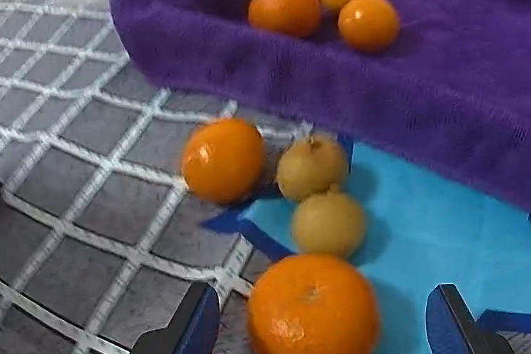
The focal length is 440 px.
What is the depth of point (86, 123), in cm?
20.3
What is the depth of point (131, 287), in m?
0.144
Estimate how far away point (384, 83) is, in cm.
17.0
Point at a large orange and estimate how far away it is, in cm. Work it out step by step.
Pixel: (314, 318)
Endpoints: (247, 331), (379, 310)
Size in pixels = √((379 − 247)² + (331 − 310)²) = 134 px
Real size ≈ 3.7 cm
Distance from the camera = focal length × real size ÷ size in pixels = 440 × 3.7 ÷ 134 = 12.1 cm
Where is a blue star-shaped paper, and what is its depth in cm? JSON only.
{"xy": [456, 238], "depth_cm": 16.1}
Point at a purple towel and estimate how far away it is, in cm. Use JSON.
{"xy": [492, 81], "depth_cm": 22.3}
